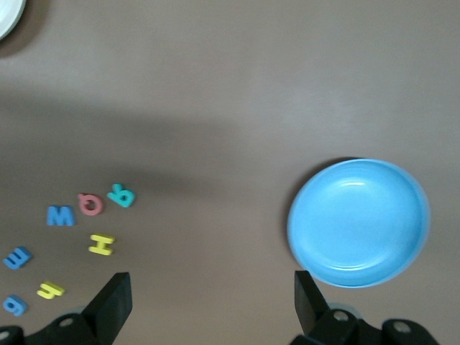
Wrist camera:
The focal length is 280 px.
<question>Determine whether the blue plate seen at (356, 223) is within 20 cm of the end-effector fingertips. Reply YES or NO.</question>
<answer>NO</answer>
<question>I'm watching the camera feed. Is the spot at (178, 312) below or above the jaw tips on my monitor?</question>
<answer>below</answer>
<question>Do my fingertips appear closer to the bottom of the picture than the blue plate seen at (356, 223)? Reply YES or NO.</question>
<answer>YES</answer>
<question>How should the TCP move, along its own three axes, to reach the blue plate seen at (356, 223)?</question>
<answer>20.2 cm right, 4.4 cm down and 24.9 cm forward</answer>
